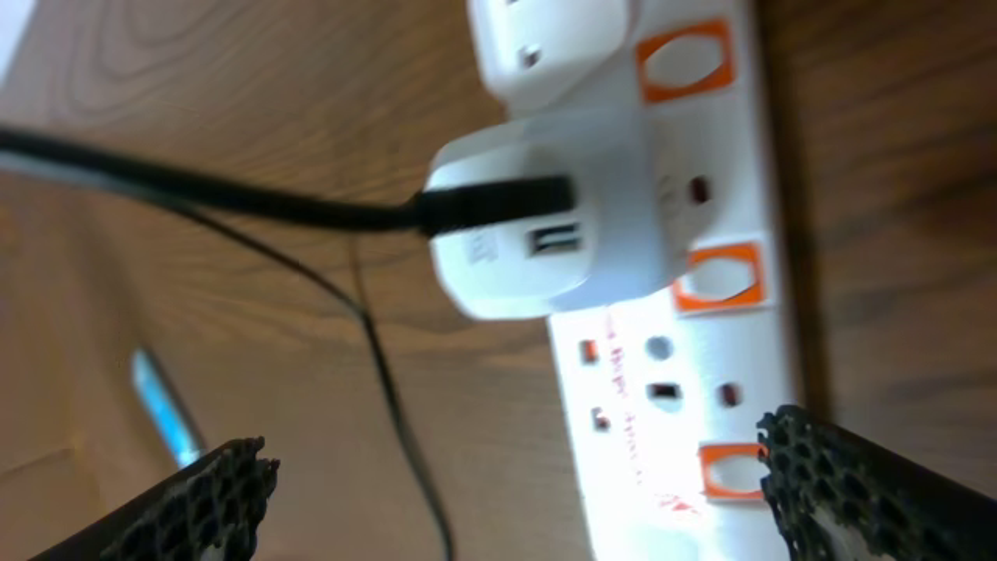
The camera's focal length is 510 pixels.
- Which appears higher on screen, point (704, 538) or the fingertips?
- In the image, the fingertips appear higher than point (704, 538).
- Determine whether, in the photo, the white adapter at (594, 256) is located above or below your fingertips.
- The white adapter at (594, 256) appears above the fingertips in the photo.
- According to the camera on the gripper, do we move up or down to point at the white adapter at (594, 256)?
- Up in the wrist-cam view.
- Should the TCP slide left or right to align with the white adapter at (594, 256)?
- That's right.
